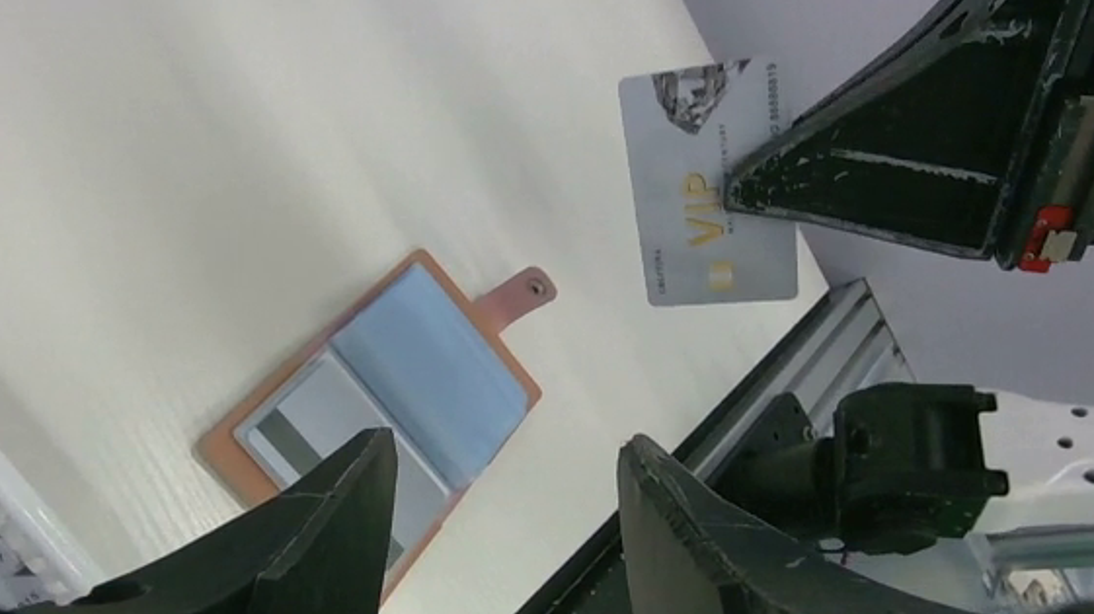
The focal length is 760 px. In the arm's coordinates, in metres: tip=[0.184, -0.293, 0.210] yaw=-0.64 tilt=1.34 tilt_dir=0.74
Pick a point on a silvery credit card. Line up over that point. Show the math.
Silvery credit card: at (697, 119)
Where the gripper would land: (196, 563)
Gap right in the picture ≈ 0.083 m
Gap up in the picture ≈ 0.128 m
Picture right, in the arm's axes = (cos(yaw), sin(yaw)) = (cos(-0.64), sin(-0.64)) = (0.802, -0.597)
Picture up, in the arm's axes = (-sin(yaw), cos(yaw)) = (0.597, 0.802)
Move = gap right × picture right + gap up × picture up = 0.083 × (0.802, -0.597) + 0.128 × (0.597, 0.802) = (0.143, 0.053) m
New position = tip + move = (0.184, -0.293) + (0.143, 0.053) = (0.327, -0.240) m
Distance to move = √(0.143² + 0.053²) = 0.153 m
Lined up before the move (within 0.02 m)? 0.153 ≥ 0.02, so no
